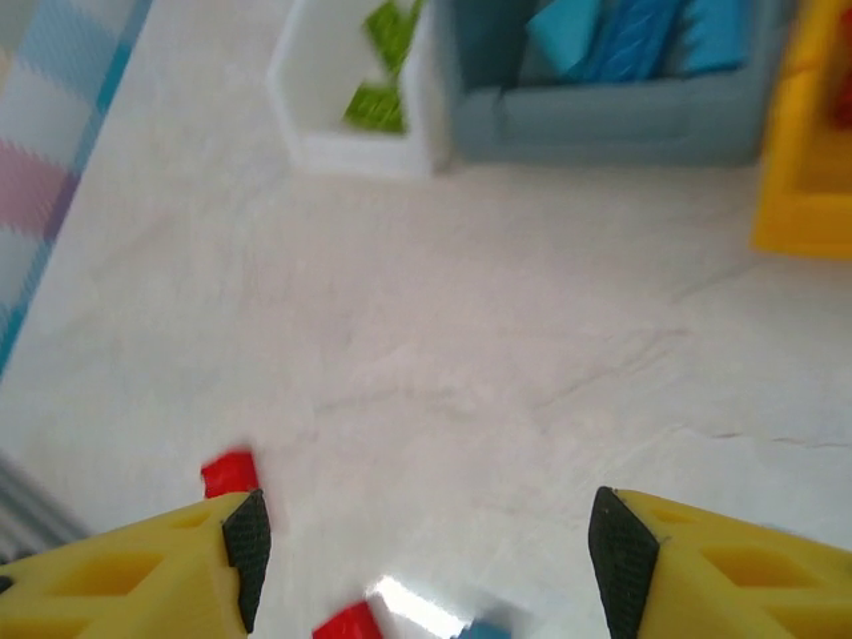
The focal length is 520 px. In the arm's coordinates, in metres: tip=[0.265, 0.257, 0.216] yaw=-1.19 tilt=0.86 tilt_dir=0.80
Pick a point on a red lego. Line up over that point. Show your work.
Red lego: pixel (232, 473)
Where the gripper would land: (598, 495)
Error right in the image ≈ -0.238 m
Error up in the image ≈ 0.014 m
Image right, in the arm's axes = (cos(yaw), sin(yaw)) = (cos(-1.19), sin(-1.19)) = (0.372, -0.928)
Image up, in the arm's axes = (-sin(yaw), cos(yaw)) = (0.928, 0.372)
Move = error right · image right + error up · image up = -0.238 · (0.372, -0.928) + 0.014 · (0.928, 0.372) = (-0.076, 0.226) m
Goal = tip + move = (0.265, 0.257) + (-0.076, 0.226) = (0.189, 0.483) m
Length of the move = √((-0.076)² + 0.226²) = 0.238 m
Lined up before moving (within 0.02 m)? 0.238 ≥ 0.02, so no
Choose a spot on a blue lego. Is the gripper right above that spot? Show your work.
Blue lego: pixel (640, 25)
Where the gripper would land: (598, 495)
Error right in the image ≈ 0.055 m
Error up in the image ≈ 0.247 m
Image right, in the arm's axes = (cos(yaw), sin(yaw)) = (cos(-1.19), sin(-1.19)) = (0.372, -0.928)
Image up, in the arm's axes = (-sin(yaw), cos(yaw)) = (0.928, 0.372)
Move = error right · image right + error up · image up = 0.055 · (0.372, -0.928) + 0.247 · (0.928, 0.372) = (0.250, 0.041) m
Goal = tip + move = (0.265, 0.257) + (0.250, 0.041) = (0.515, 0.298) m
Length of the move = √(0.250² + 0.041²) = 0.253 m
Lined up (within 0.02 m)? 0.253 ≥ 0.02, so no
